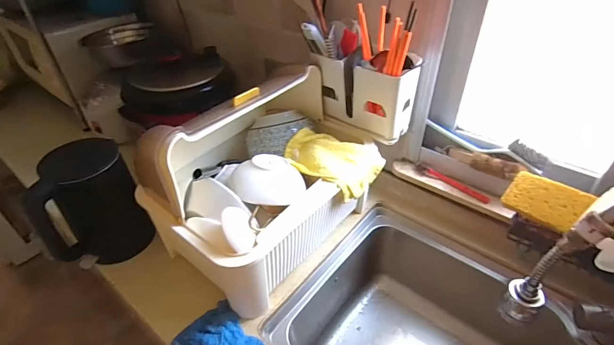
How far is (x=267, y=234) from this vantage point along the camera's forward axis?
558 mm

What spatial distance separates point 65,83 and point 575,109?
51.68 inches

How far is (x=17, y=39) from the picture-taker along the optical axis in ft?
4.09

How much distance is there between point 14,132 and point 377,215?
3.923 feet

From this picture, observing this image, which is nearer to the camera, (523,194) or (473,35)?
(523,194)

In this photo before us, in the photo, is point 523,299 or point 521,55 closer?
point 523,299

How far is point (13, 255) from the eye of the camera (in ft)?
5.30

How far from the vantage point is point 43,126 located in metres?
1.22

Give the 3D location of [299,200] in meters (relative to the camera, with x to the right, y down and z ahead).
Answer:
(-0.013, 0.049, 0.605)

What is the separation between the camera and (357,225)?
82.4cm

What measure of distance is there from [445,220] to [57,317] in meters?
1.53

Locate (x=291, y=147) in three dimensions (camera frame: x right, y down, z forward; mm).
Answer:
(-33, -53, 733)

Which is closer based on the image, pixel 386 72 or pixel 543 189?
pixel 543 189

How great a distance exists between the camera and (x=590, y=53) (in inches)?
24.64

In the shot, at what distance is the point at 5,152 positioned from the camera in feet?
3.54

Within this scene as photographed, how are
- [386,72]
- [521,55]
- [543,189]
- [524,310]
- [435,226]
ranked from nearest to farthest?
[524,310]
[543,189]
[386,72]
[521,55]
[435,226]

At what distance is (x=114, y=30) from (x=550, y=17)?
44.87 inches

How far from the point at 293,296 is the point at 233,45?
31.24 inches

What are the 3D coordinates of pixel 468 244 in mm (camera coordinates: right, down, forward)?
(364, 163, 785)

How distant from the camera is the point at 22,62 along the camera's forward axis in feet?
4.28

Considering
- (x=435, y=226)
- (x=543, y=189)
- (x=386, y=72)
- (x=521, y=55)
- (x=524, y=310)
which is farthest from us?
(x=435, y=226)

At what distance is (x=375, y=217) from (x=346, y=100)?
299 mm

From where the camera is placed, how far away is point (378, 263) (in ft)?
3.14
